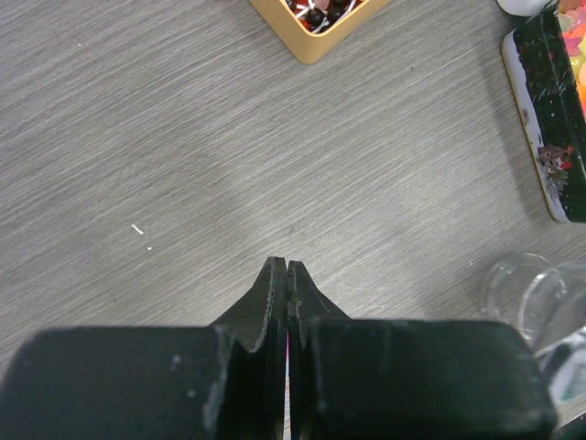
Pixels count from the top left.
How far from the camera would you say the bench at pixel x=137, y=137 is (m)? 0.277 m
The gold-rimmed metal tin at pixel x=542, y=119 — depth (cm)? 28.1 cm
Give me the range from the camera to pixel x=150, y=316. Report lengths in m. 0.284 m
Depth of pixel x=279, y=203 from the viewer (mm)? 289 mm
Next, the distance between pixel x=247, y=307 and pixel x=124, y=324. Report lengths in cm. 23.4 cm
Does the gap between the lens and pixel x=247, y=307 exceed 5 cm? yes
